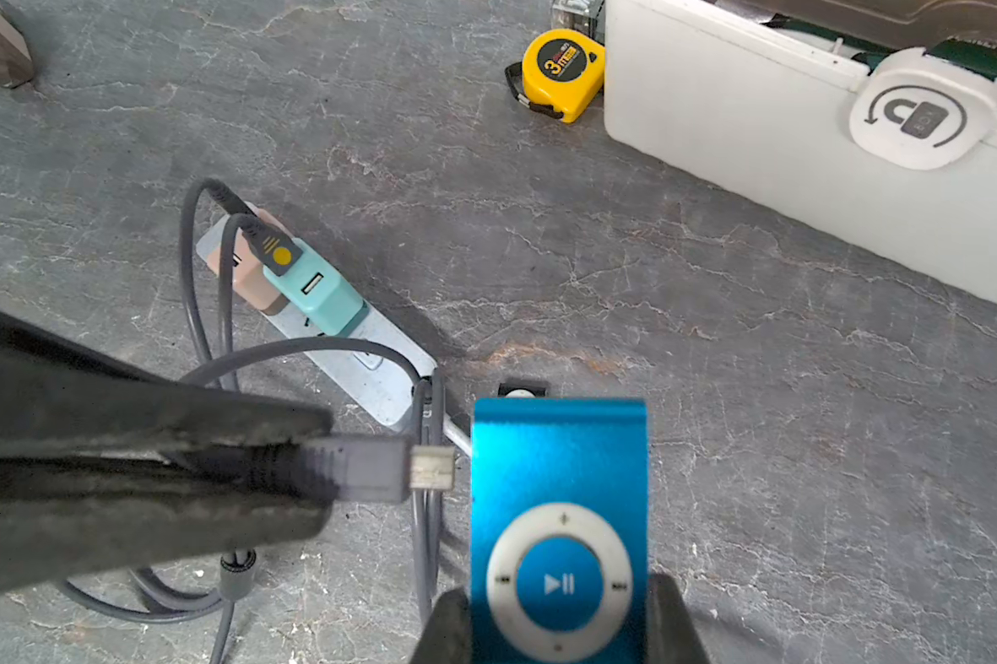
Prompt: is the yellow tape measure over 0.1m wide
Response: No

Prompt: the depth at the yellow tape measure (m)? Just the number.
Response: 0.395

